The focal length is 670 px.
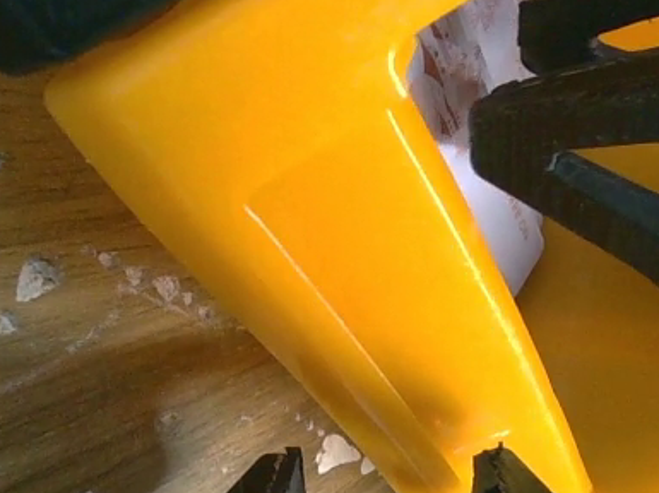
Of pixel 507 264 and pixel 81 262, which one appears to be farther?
pixel 507 264

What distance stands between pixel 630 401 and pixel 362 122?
0.097m

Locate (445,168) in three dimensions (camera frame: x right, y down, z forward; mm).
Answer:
(13, -8, 71)

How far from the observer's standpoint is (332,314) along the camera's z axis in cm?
7.5

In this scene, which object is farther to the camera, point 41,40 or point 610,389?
point 610,389

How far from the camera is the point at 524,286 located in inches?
6.20

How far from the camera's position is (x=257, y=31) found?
0.054 m

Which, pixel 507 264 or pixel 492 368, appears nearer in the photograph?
pixel 492 368

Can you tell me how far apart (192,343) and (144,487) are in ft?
0.070

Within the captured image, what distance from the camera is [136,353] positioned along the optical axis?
0.096m

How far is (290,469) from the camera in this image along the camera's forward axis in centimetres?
8.8

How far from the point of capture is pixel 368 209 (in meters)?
0.069

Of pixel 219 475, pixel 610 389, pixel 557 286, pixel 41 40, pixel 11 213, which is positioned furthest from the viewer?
pixel 557 286

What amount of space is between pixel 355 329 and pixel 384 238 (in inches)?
0.47

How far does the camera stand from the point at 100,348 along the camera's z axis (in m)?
0.092

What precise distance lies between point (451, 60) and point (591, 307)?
2.50 inches

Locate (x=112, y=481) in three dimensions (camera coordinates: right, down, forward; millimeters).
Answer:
(-29, 32, 93)

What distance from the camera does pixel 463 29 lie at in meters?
0.132

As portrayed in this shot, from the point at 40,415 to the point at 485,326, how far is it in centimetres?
5.7

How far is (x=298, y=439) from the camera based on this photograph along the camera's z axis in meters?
0.123

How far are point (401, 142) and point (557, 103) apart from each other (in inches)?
1.78

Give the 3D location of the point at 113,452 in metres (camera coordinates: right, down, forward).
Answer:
(-0.029, 0.028, 0.093)

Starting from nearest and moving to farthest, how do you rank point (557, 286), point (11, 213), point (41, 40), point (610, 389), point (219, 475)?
point (41, 40) < point (11, 213) < point (219, 475) < point (610, 389) < point (557, 286)
